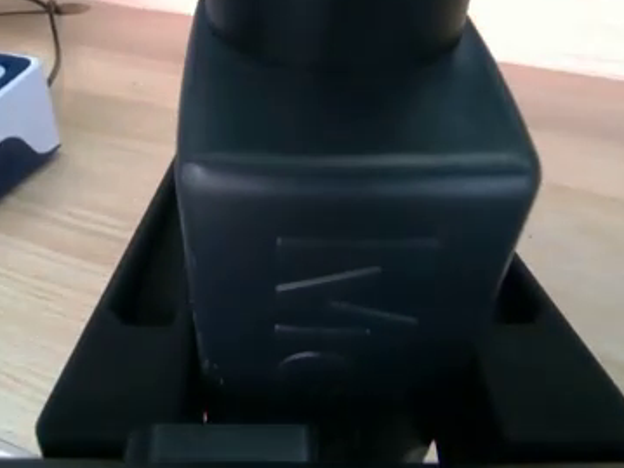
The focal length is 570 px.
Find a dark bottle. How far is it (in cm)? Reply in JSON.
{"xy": [358, 160], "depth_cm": 5.6}
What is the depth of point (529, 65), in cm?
54.7
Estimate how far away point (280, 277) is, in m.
0.06
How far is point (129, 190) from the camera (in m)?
0.37
